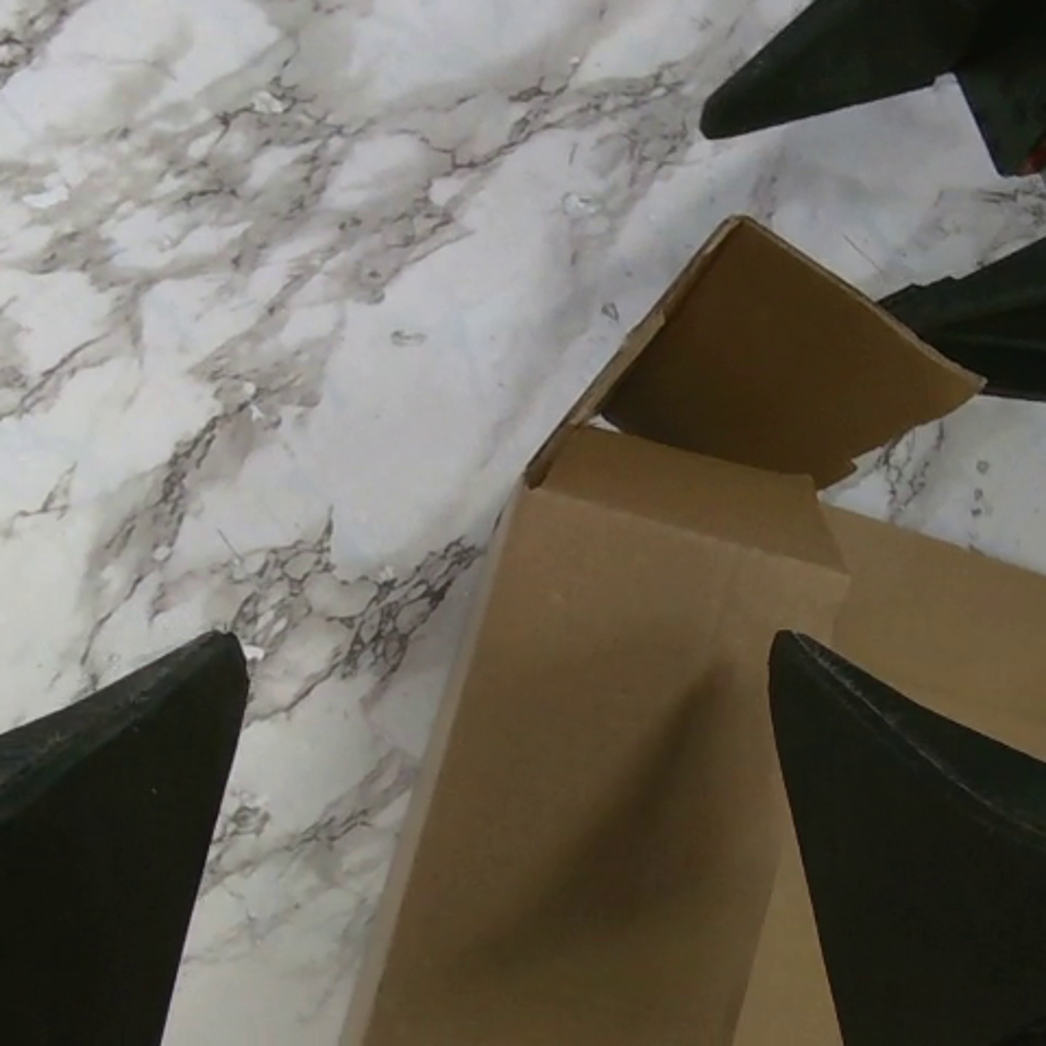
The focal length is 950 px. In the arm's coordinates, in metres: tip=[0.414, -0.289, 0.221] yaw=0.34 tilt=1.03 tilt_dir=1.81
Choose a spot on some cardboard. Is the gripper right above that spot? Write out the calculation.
Cardboard: pixel (596, 920)
Where the gripper would land: (495, 655)
Error right in the image ≈ 0.017 m
Error up in the image ≈ -0.045 m
Image right, in the arm's axes = (cos(yaw), sin(yaw)) = (cos(0.34), sin(0.34)) = (0.943, 0.333)
Image up, in the arm's axes = (-sin(yaw), cos(yaw)) = (-0.333, 0.943)
Move = error right × image right + error up × image up = 0.017 × (0.943, 0.333) + (-0.045) × (-0.333, 0.943) = (0.031, -0.037) m
Target = tip + move = (0.414, -0.289) + (0.031, -0.037) = (0.445, -0.326) m
Length of the move = √(0.031² + (-0.037)²) = 0.048 m
Lined up (within 0.02 m)? 0.048 ≥ 0.02, so no
